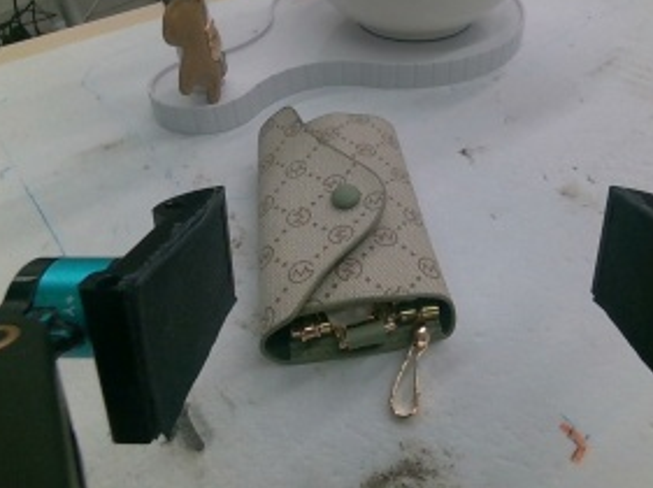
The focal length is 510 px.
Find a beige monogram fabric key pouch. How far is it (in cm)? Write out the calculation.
Location: (354, 291)
Opposite edges: (262, 263), (436, 259)
Span in pixels = √((436 − 262)² + (263 − 259)²) = 174 px
Actual span ≈ 5.8 cm
Distance = focal length × actual span ÷ span in pixels = 510 × 5.8 ÷ 174 = 17.0 cm
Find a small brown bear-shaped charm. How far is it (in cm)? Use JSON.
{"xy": [189, 26], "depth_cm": 21.7}
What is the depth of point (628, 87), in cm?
29.0
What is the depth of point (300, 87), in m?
0.28
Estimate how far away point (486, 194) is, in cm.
22.5
